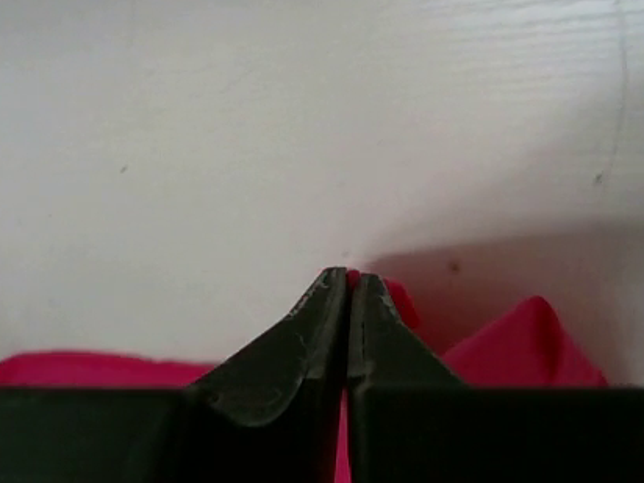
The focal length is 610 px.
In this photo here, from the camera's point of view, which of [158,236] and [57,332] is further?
[57,332]

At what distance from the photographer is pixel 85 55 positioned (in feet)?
1.169

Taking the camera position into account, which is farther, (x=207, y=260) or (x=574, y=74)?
(x=207, y=260)

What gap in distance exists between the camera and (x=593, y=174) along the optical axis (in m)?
0.220

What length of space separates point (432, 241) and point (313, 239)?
64 millimetres

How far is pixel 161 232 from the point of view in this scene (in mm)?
367

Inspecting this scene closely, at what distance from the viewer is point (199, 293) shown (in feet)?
1.195

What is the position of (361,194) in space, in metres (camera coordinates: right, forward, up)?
(0.019, 0.280, 0.022)

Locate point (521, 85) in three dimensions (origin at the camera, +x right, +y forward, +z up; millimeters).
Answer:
(76, 225, 59)

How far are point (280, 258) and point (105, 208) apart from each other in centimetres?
13.4

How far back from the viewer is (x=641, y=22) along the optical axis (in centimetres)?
19.6

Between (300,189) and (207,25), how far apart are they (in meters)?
0.093

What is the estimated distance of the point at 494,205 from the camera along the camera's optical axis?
9.68 inches

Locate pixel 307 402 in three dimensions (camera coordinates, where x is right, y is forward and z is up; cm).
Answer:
(-0.2, 7.2, -1.9)

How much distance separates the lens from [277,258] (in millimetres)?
322

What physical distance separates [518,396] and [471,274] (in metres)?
0.234

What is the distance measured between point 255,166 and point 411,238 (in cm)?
9.0

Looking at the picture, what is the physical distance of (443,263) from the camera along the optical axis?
268 mm

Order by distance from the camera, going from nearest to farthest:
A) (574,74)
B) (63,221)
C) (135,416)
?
(135,416)
(574,74)
(63,221)

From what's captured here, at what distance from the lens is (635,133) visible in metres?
0.208

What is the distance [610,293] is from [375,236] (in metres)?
0.104

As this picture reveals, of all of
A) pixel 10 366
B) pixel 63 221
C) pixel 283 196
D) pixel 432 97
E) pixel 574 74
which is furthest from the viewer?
pixel 10 366

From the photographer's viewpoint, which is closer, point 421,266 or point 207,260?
point 421,266
